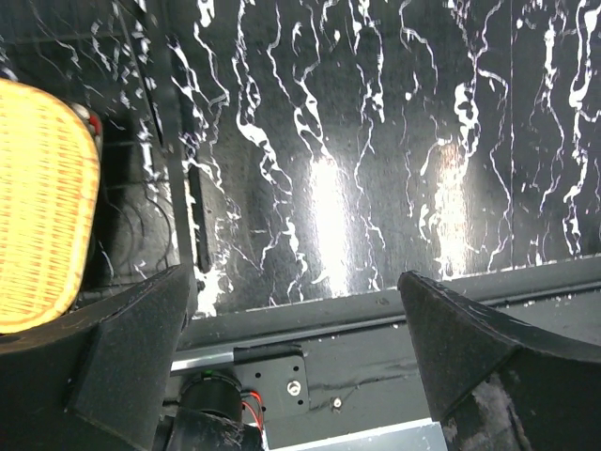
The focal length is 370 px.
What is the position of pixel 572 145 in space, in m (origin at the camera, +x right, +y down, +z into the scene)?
(0.295, -0.091, 0.394)

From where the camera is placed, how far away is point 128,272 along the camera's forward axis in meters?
0.354

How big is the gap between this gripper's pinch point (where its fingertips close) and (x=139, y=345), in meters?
0.067

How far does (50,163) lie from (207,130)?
13.0 cm

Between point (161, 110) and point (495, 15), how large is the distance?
13.32 inches

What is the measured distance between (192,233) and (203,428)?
173 millimetres

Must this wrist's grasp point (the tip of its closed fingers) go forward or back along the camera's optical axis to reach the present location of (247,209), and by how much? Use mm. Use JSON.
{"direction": "forward", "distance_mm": 211}

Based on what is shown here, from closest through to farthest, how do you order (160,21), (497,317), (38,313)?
(497,317) → (38,313) → (160,21)

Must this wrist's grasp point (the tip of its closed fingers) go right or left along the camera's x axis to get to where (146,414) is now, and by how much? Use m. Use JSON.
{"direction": "left", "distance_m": 0.043}

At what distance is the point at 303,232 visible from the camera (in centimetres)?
37.1

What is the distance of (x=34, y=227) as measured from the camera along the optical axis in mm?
291

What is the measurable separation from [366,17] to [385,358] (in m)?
0.350

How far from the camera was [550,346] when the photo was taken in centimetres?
7.3

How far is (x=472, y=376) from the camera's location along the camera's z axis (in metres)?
0.091

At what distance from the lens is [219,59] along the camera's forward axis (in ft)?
1.098

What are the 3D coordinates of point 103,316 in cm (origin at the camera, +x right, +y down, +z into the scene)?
(-4.7, 2.1, 8.7)

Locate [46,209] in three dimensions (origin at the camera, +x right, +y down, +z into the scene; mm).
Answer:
(-205, -16, 290)

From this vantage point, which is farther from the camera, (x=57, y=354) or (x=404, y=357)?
(x=404, y=357)

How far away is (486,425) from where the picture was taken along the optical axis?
0.278 feet

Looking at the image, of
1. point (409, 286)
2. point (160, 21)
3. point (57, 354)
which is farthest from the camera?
point (160, 21)

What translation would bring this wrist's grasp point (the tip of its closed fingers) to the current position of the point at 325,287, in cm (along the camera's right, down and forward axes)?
(2.7, 4.1, 23.4)

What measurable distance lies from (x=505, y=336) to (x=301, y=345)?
1.078 feet

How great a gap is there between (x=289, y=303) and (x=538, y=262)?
0.286 metres

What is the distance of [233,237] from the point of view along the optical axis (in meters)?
0.363

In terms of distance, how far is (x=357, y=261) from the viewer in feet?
1.258

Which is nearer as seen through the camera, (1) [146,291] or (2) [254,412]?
(1) [146,291]

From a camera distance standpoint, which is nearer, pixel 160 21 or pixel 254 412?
pixel 160 21
